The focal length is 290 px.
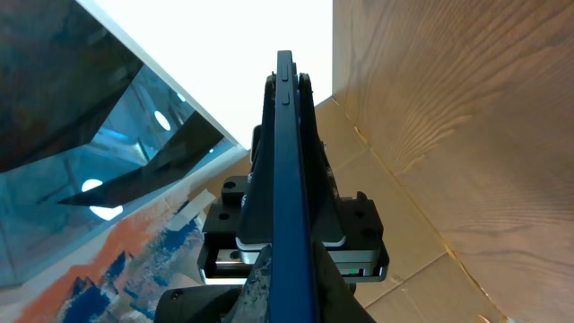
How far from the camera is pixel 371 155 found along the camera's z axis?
937mm

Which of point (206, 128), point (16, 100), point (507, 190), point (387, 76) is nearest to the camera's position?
point (507, 190)

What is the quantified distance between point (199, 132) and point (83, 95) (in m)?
0.571

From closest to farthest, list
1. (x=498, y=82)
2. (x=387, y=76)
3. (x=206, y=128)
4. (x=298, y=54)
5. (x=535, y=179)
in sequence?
(x=498, y=82) < (x=535, y=179) < (x=387, y=76) < (x=298, y=54) < (x=206, y=128)

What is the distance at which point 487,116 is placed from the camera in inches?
15.35

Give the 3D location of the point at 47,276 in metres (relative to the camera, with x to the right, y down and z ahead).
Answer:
(-0.740, 0.363, 0.899)

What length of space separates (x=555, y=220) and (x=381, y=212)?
52.2cm

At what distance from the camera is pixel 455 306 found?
82.0 cm

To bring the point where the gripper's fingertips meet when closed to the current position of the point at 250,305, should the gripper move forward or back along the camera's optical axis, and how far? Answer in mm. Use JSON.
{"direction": "back", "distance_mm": 36}

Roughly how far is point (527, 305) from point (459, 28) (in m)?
0.613

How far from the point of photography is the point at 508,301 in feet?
2.233

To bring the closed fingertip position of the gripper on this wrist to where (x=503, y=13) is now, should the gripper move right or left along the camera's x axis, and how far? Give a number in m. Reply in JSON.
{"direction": "right", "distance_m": 0.219}

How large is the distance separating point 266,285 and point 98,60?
132.0 cm

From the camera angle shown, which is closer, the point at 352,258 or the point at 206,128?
the point at 352,258

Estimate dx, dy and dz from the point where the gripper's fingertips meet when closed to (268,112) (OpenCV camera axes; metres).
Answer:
(-0.006, -0.055, 0.027)

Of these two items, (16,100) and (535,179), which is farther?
(16,100)

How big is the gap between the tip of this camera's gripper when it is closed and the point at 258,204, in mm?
34

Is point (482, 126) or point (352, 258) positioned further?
point (482, 126)

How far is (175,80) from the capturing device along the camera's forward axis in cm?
53.9

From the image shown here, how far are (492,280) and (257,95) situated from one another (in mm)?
724

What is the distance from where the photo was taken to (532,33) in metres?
0.273

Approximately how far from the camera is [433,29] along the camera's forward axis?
38.6 cm

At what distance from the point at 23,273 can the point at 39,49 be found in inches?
32.46

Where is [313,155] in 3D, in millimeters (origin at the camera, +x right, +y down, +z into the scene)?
(12, -2, 120)

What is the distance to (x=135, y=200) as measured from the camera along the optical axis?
0.936 m

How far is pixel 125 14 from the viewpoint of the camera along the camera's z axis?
385mm

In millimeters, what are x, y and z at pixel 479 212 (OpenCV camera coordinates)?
(379, 101, 561)
